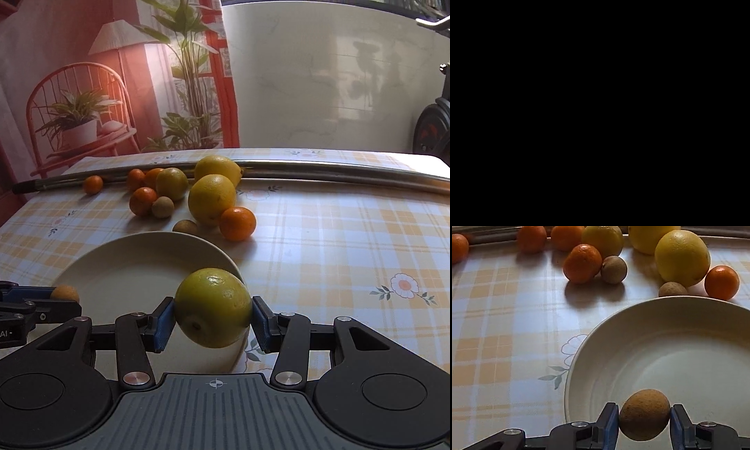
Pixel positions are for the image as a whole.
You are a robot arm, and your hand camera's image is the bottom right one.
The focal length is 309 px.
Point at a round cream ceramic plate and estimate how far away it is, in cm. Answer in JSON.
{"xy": [689, 348], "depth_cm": 24.9}
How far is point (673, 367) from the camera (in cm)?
23.3
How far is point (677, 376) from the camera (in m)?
0.23
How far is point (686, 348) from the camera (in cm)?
24.8
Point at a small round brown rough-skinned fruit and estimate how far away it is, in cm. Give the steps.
Location: (645, 420)
Edge pixels: (644, 389), (644, 441)
Apparent span = 441 - 389 = 52 px
Real span ≈ 2.6 cm
Depth = focal length · real span / apparent span = 309 · 2.6 / 52 = 15.4 cm
